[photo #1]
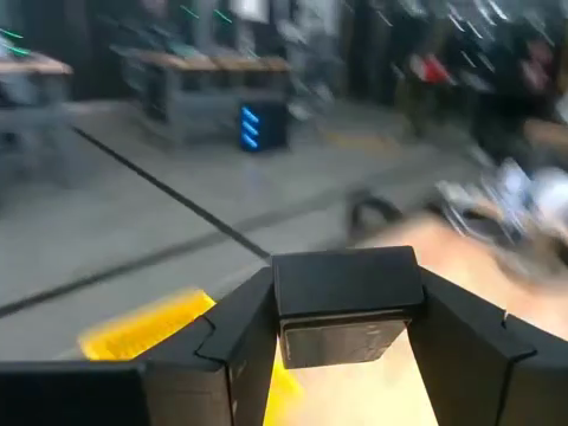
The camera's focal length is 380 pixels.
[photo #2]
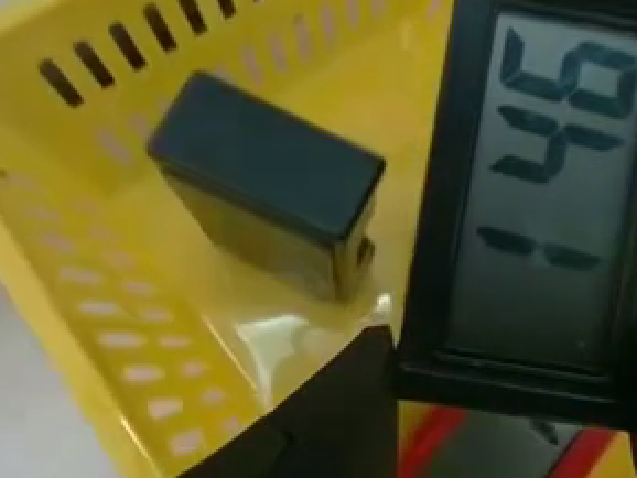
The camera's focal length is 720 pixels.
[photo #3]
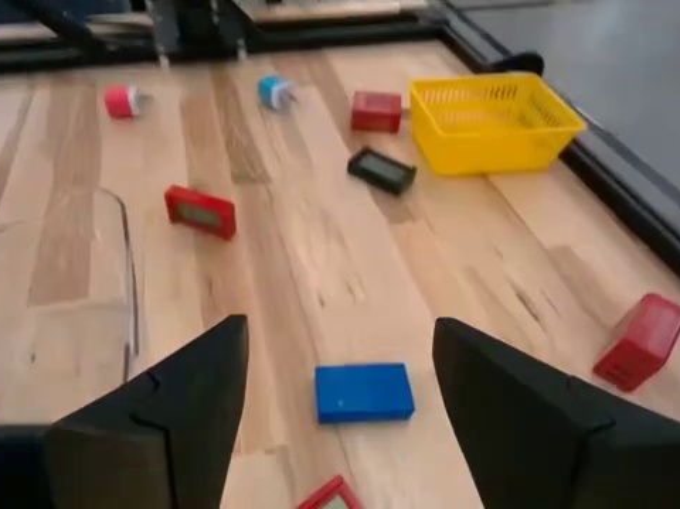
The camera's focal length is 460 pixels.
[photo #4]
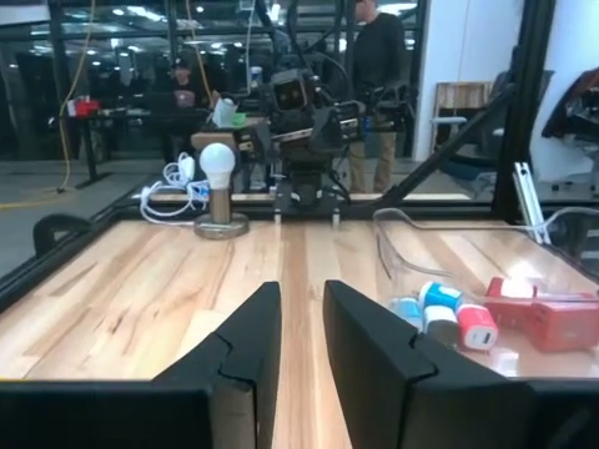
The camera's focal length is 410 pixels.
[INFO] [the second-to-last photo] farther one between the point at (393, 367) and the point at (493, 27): the point at (493, 27)
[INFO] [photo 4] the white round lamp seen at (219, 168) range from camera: 0.67 m
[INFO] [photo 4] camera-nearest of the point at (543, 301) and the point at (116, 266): the point at (543, 301)
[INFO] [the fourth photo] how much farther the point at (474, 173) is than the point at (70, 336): 2.49 m
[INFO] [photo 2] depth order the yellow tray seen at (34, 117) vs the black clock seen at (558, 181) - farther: the yellow tray
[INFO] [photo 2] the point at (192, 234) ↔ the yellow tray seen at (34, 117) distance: 0.04 m
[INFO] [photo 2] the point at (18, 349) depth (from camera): 0.17 m
